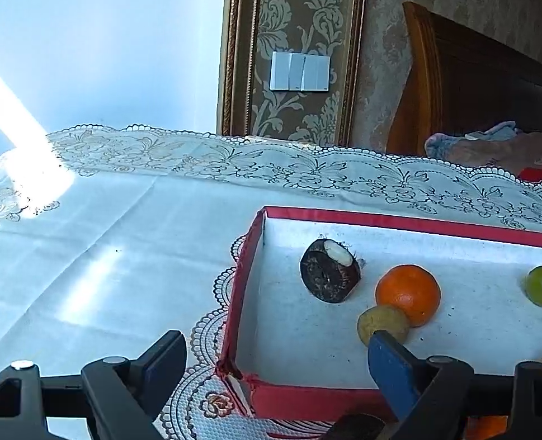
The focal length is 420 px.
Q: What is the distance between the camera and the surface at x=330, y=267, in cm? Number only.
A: 27.0
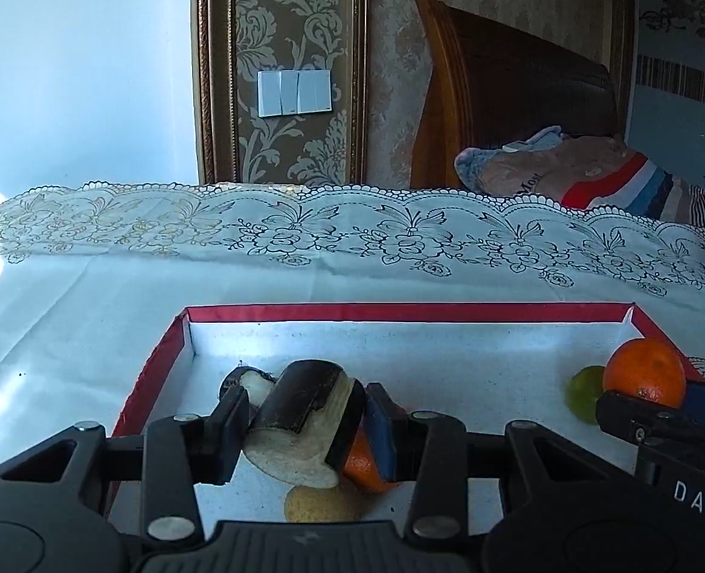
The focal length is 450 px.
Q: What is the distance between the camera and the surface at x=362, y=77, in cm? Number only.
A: 94.2
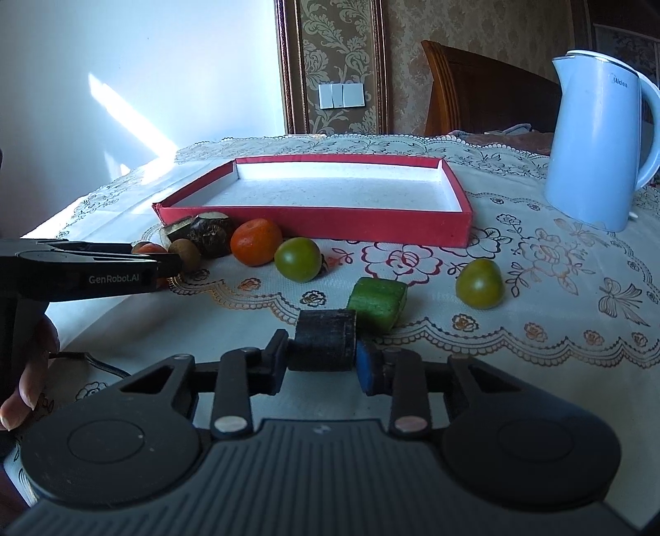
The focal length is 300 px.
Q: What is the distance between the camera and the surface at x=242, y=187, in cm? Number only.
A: 43.2
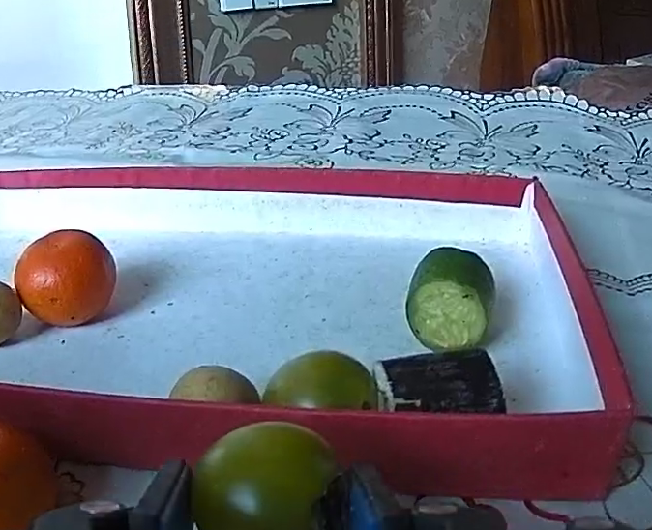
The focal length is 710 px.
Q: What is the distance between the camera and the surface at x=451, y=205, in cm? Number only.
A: 35.6
